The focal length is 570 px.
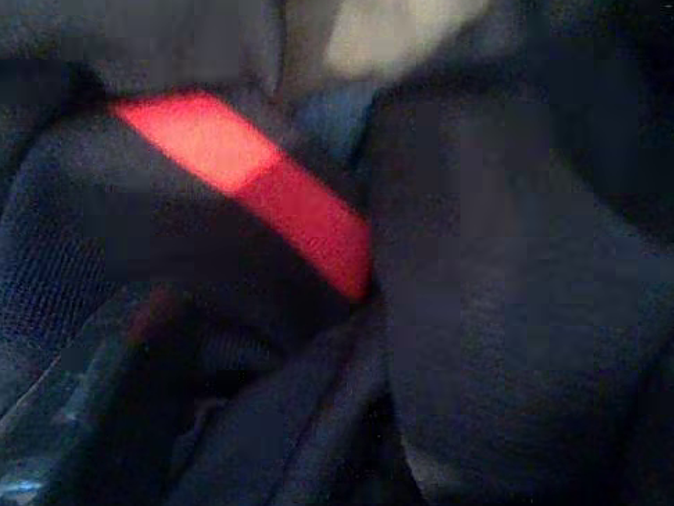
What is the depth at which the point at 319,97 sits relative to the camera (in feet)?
0.39

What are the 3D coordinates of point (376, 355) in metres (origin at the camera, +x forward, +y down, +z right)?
(0.089, 0.016, 0.006)

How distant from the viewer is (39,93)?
0.314 feet

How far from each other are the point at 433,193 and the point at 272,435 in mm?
48

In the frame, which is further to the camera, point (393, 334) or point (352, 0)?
point (352, 0)

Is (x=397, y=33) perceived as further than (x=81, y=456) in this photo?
Yes

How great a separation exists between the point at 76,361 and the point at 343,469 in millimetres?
42

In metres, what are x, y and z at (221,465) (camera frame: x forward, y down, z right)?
(0.093, 0.036, -0.019)

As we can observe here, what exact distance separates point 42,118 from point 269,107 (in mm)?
42

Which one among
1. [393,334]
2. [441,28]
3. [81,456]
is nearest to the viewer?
[81,456]

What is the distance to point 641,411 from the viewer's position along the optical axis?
0.07 m

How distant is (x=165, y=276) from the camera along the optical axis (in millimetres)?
106

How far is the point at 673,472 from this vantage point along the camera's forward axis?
69 mm

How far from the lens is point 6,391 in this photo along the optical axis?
0.09 metres

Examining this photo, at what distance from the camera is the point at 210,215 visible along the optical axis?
0.356 ft

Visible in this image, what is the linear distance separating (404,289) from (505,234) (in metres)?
0.02

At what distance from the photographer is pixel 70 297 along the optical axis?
9.5cm
